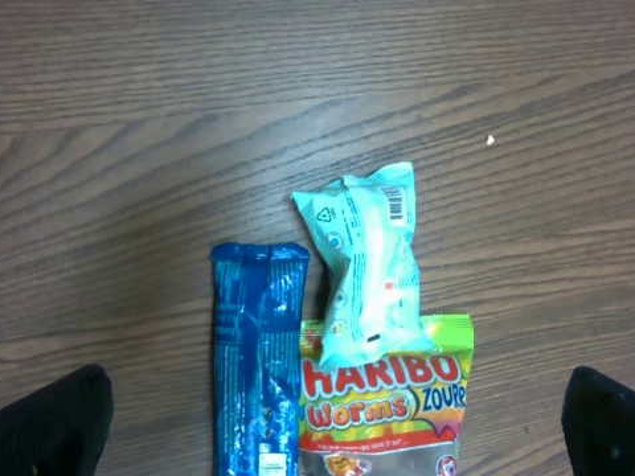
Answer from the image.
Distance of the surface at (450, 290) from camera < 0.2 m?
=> No.
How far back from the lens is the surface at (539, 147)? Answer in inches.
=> 12.6
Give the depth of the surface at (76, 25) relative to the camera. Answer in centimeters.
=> 26.3
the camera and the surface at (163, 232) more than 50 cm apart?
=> No.
